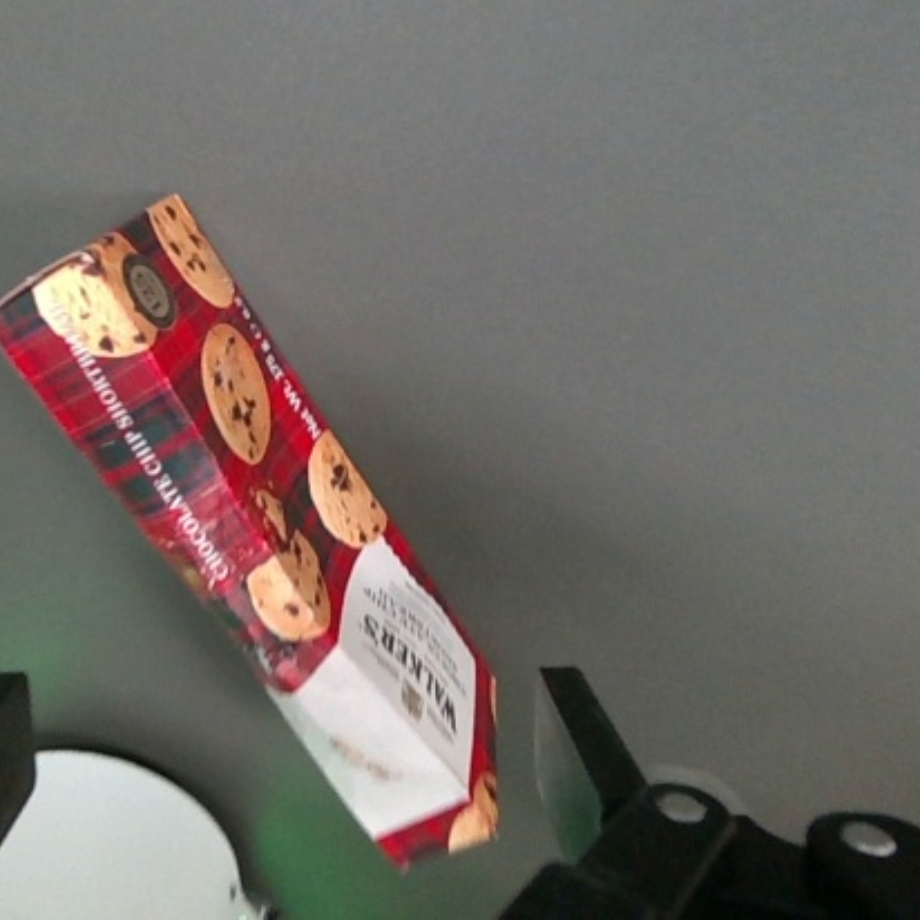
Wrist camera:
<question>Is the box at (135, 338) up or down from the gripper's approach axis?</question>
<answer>Up</answer>
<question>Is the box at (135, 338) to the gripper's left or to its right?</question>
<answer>Left</answer>
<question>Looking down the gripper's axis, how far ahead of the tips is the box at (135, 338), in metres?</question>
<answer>About 0.085 metres</answer>
